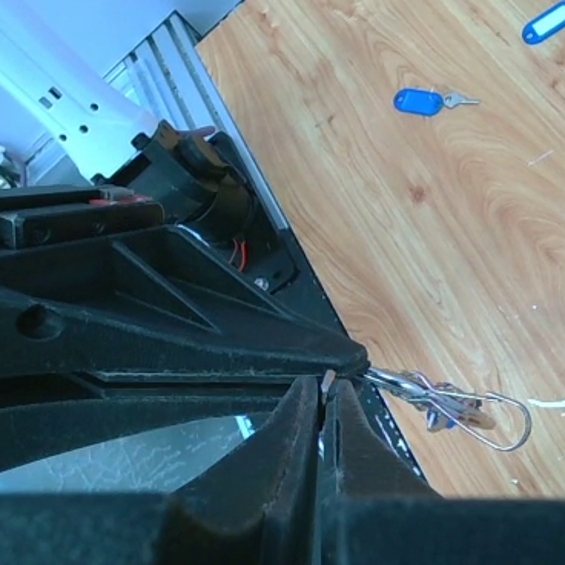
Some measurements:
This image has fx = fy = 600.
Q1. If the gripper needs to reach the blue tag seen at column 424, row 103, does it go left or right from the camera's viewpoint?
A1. right

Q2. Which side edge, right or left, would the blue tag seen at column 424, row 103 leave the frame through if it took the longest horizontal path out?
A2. left

